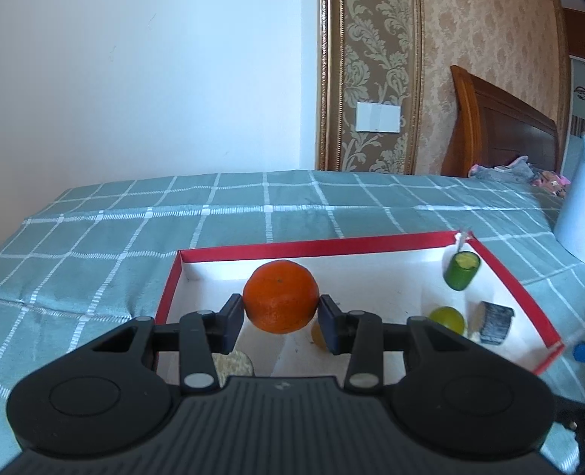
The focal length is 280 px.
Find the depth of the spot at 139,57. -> 533 millimeters.
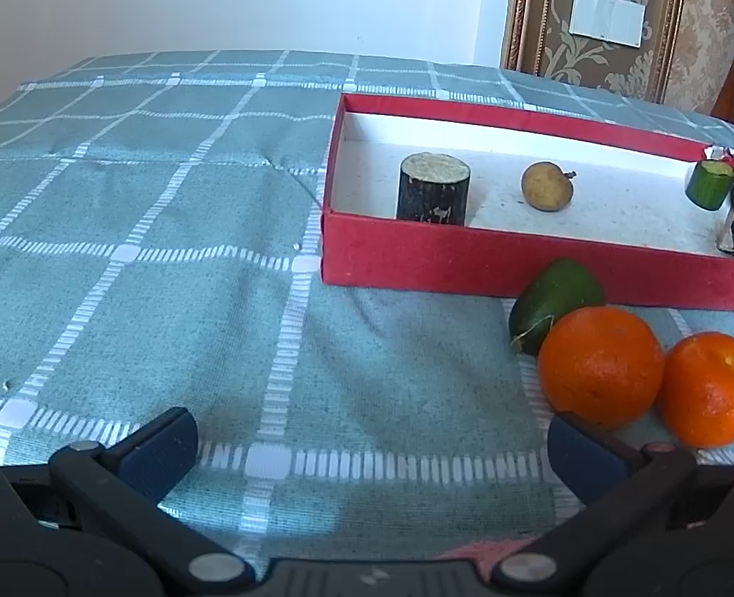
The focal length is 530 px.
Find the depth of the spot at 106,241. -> 242 millimeters.
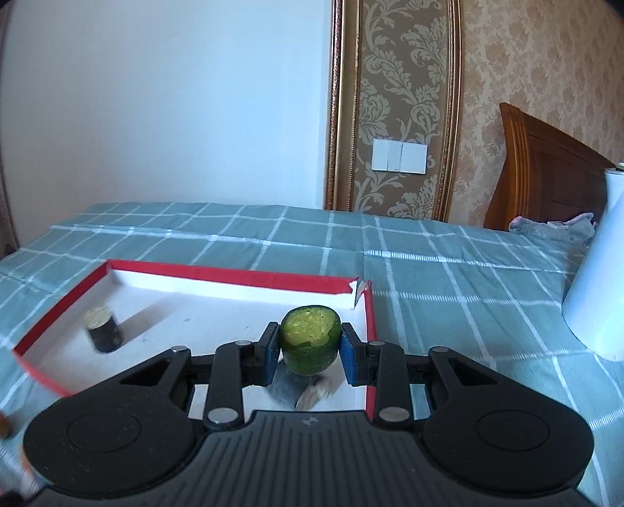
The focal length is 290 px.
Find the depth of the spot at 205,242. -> 441 millimeters.
